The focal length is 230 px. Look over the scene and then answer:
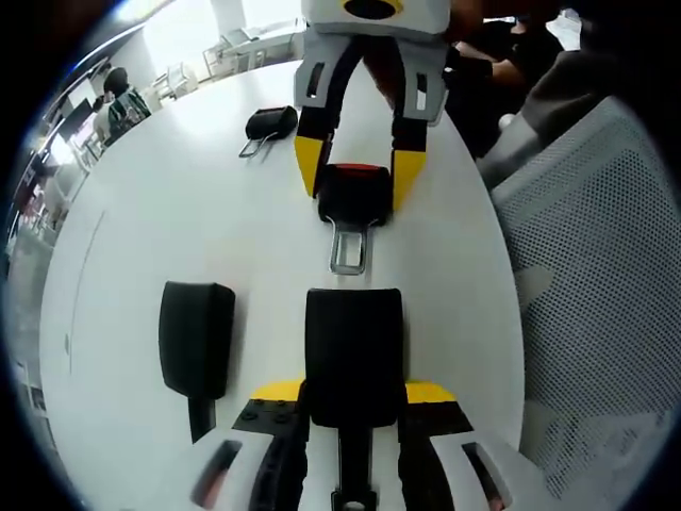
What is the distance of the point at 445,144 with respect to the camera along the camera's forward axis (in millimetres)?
199

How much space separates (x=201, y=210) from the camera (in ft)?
0.551

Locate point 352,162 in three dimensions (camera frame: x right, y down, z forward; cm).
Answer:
(0.2, -9.6, 18.3)

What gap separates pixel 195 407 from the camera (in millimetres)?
103

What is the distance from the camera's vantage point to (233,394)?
116 millimetres

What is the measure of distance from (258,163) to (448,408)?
0.233 metres

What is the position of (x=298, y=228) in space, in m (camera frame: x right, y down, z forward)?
(-0.037, -0.031, 0.158)

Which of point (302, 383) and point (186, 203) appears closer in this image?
point (302, 383)

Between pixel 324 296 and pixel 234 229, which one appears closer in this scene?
pixel 324 296

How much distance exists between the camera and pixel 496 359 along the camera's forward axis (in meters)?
0.123

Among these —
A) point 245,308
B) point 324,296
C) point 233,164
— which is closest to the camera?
point 324,296

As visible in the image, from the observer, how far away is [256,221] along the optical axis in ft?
0.529

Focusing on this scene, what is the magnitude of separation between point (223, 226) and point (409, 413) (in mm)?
178

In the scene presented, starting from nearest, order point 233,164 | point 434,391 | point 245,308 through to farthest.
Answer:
point 434,391 → point 245,308 → point 233,164

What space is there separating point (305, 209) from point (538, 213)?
0.647ft

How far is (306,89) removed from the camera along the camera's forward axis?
4.47 inches

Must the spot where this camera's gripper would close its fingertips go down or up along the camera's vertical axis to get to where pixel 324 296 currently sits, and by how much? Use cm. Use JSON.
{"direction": "up", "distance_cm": 4.6}

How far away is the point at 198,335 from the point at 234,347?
29 millimetres

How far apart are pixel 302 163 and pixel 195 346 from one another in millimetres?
139

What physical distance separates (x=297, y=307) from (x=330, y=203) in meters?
0.072

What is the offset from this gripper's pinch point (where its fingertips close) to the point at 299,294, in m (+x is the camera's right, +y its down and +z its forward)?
(-0.036, -0.044, 0.025)

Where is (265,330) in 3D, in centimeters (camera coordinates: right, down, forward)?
(-5.4, 3.8, 13.2)

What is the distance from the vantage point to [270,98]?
24.4cm

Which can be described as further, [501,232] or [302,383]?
[501,232]

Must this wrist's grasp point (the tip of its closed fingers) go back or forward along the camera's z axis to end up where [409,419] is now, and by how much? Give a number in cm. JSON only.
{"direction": "back", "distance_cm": 4.9}

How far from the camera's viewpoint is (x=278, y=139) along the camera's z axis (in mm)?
200

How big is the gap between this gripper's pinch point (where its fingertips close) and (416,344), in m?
0.042
